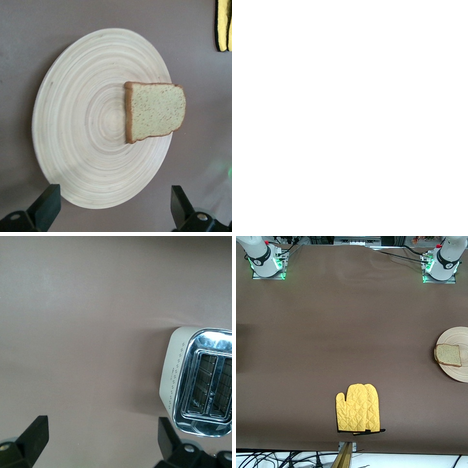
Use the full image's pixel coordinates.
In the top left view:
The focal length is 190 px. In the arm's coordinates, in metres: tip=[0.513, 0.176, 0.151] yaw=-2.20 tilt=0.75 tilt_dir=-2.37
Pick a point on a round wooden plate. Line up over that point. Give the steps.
Round wooden plate: pixel (83, 126)
Spot straight below the gripper: (58, 150)
Offset right in the picture ≈ 0.050 m
Offset up in the picture ≈ 0.024 m
Picture right, in the arm's axes = (cos(yaw), sin(yaw)) = (cos(-2.20), sin(-2.20)) = (-0.589, -0.808)
Picture up, in the arm's axes = (-sin(yaw), cos(yaw)) = (0.808, -0.589)
Move = offset right · picture right + offset up · picture up = 0.050 · (-0.589, -0.808) + 0.024 · (0.808, -0.589) = (-0.010, -0.055) m
Target = tip + move = (0.513, 0.176) + (-0.010, -0.055) = (0.503, 0.121) m
Length of the move = √((-0.010)² + (-0.055)²) = 0.056 m
Lined up before moving (within 0.02 m)? 0.056 ≥ 0.02, so no
